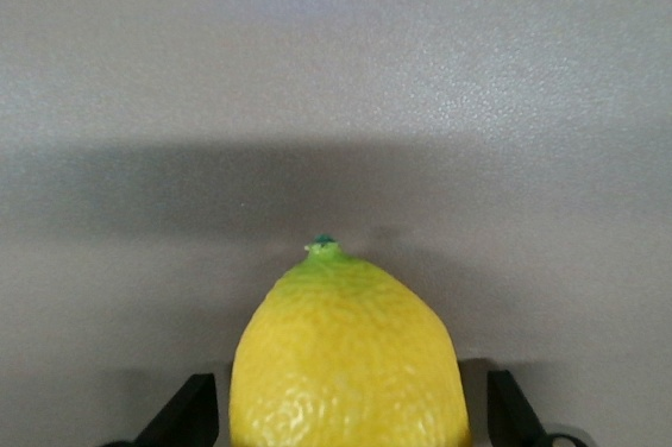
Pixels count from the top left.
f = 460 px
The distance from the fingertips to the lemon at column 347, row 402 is 7.4 cm.
